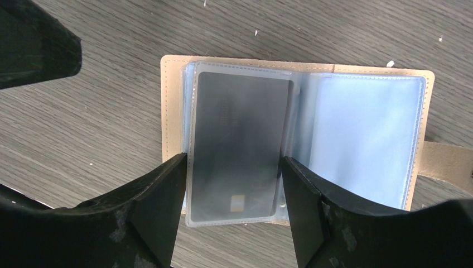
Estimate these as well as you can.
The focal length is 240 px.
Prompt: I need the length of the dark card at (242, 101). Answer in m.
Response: 0.089 m.

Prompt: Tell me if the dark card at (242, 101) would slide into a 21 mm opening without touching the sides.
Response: Nope.

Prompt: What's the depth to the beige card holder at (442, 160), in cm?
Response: 14.7 cm.

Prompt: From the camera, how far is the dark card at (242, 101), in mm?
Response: 136 mm.

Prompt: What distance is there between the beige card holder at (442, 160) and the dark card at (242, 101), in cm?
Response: 12.9 cm.

